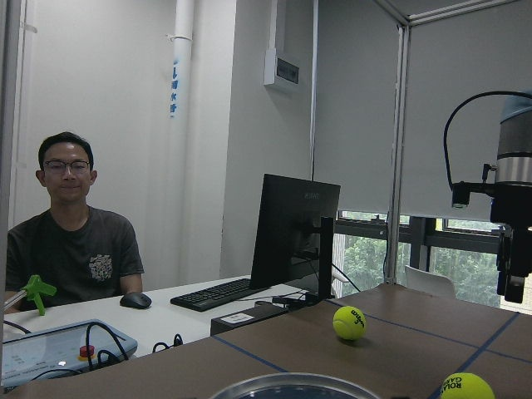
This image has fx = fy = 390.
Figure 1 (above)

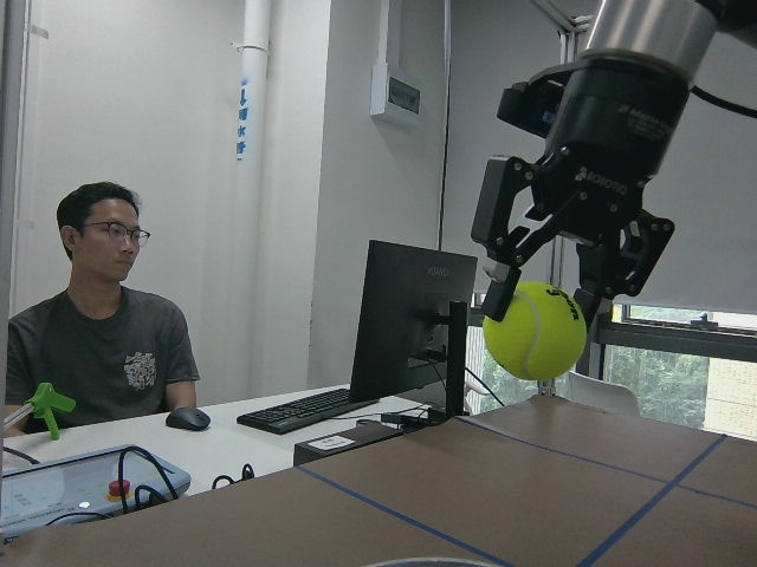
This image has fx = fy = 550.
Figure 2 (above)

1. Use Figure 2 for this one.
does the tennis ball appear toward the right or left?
Right
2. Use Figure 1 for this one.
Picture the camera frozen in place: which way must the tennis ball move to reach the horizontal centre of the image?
Left
